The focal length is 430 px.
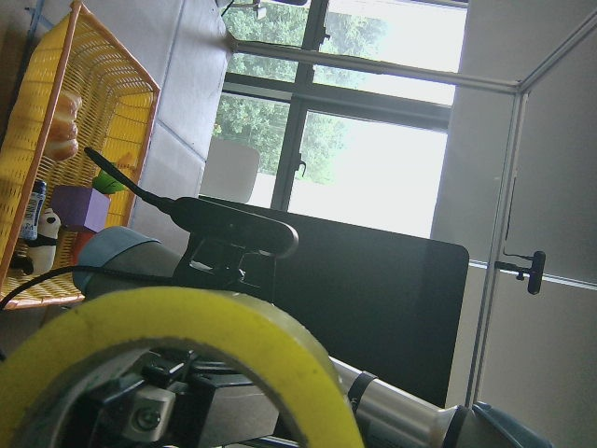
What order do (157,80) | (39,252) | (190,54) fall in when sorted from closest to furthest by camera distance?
1. (39,252)
2. (157,80)
3. (190,54)

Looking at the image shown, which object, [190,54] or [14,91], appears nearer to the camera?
[14,91]

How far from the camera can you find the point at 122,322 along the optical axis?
0.468 feet

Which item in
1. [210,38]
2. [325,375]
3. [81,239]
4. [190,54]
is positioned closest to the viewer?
[325,375]

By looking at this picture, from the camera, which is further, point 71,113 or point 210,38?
point 210,38

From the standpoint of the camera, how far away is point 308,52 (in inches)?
51.36

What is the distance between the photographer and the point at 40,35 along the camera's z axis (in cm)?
58.9

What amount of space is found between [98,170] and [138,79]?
0.176m

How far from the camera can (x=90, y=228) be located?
0.670 metres

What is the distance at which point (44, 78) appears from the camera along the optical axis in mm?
547

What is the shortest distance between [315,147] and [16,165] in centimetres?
223.3

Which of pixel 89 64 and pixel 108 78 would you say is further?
pixel 108 78

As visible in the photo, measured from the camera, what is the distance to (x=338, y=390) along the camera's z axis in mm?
140

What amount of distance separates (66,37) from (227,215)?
38.8 centimetres

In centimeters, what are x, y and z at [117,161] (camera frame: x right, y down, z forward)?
(-33.1, -12.0, 79.1)

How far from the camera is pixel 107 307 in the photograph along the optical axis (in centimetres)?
14.6

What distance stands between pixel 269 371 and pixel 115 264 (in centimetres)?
33.0

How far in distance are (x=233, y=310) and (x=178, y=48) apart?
1032mm

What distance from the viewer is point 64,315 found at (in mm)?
152

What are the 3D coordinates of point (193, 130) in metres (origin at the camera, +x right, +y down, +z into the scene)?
(-0.296, -0.271, 1.219)

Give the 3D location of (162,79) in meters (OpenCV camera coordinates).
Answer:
(-0.305, -0.329, 0.973)

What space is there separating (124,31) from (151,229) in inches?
18.18

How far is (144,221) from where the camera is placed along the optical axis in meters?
1.021
